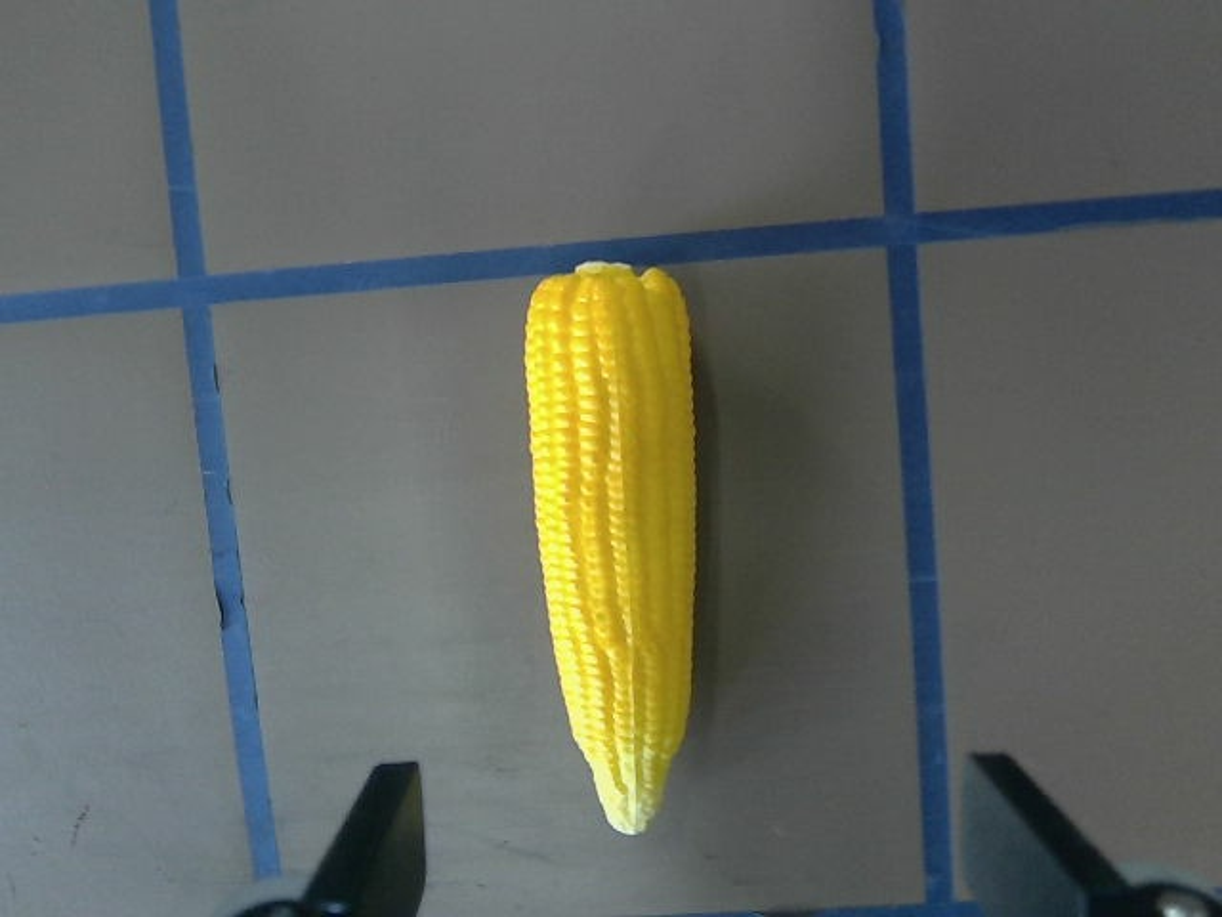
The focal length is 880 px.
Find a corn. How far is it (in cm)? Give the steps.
Location: (608, 342)
Edges: (603, 263), (630, 834)
Span in the image = √((630 − 603)² + (834 − 263)²) = 572 px
True span ≈ 18.3 cm
Depth = focal length × true span ÷ span in the image = 880 × 18.3 ÷ 572 = 28.2 cm
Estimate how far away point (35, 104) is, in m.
0.299
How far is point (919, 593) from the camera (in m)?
0.302
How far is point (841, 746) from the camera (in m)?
0.308
